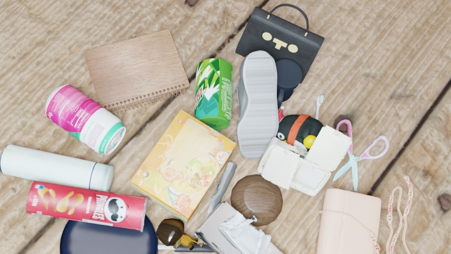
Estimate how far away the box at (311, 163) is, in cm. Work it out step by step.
Edges: (322, 127), (286, 189)
Actual span across the line of sight ≈ 14.5 cm
Apparent span = √((322 - 286)² + (189 - 127)²) = 72 px
Focal length ≈ 470 px
Distance = focal length · actual span / apparent span = 470 · 14.5 / 72 = 94.7 cm
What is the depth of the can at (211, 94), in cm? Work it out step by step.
Edges: (218, 58), (215, 129)
Actual span across the line of sight ≈ 16.1 cm
Apparent span = √((218 - 215)² + (129 - 58)²) = 71 px
Distance = focal length · actual span / apparent span = 470 · 16.1 / 71 = 106.6 cm
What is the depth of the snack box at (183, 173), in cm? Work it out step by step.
Edges: (209, 126), (157, 204)
Actual span across the line of sight ≈ 19.8 cm
Apparent span = √((209 - 157)² + (204 - 126)²) = 94 px
Distance = focal length · actual span / apparent span = 470 · 19.8 / 94 = 99.0 cm
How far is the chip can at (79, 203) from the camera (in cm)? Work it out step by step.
Edges: (27, 196), (145, 214)
Actual span across the line of sight ≈ 24.0 cm
Apparent span = √((145 - 27)² + (214 - 196)²) = 119 px
Distance = focal length · actual span / apparent span = 470 · 24.0 / 119 = 94.8 cm
